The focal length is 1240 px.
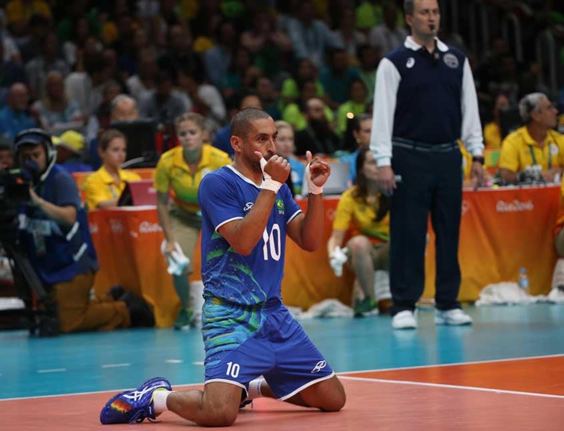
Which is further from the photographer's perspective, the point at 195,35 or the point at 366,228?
the point at 195,35

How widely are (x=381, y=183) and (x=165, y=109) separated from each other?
15.6 ft

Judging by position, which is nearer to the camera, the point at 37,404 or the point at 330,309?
the point at 37,404

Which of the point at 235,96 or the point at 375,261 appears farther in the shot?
the point at 235,96

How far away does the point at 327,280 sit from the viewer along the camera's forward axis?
1133cm

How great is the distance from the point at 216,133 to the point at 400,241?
4760 mm

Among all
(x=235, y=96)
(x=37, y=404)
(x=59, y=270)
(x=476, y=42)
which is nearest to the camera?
(x=37, y=404)

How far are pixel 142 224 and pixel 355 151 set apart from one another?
130 inches

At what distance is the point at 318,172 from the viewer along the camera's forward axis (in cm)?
569

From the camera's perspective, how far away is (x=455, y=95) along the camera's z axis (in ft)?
30.0

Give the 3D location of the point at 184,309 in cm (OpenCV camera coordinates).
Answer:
(-82, 79, 1052)

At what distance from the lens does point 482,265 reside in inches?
453

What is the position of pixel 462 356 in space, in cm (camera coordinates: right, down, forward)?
(110, 86, 757)

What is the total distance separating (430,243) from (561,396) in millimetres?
5757

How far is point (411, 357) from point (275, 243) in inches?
84.6

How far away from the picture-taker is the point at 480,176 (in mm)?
9422

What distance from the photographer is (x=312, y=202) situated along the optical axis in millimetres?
5754

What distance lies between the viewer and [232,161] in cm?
1090

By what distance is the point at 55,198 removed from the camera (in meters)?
10.3

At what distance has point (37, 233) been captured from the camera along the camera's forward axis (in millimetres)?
10203

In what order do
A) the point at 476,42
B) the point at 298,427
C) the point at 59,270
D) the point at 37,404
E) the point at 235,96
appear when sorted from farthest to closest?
the point at 476,42 → the point at 235,96 → the point at 59,270 → the point at 37,404 → the point at 298,427

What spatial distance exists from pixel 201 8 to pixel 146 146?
576 centimetres

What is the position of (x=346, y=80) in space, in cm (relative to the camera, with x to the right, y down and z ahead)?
(96, -200, 1836)
